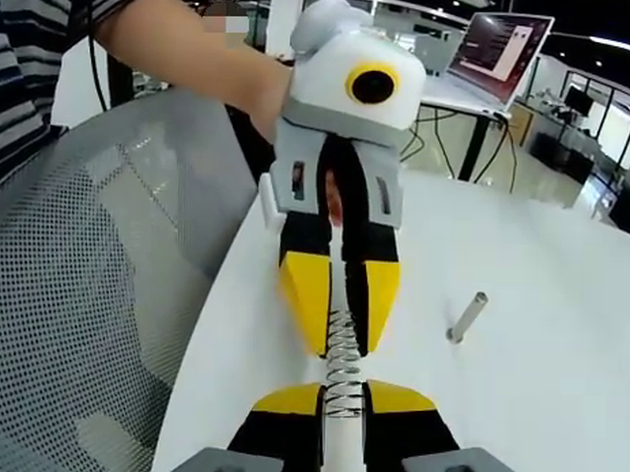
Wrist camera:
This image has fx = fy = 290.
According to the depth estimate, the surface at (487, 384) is 187 mm from the camera.
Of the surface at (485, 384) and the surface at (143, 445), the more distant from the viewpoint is the surface at (485, 384).
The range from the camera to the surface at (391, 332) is 230 mm.
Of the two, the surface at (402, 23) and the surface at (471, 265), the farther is the surface at (402, 23).
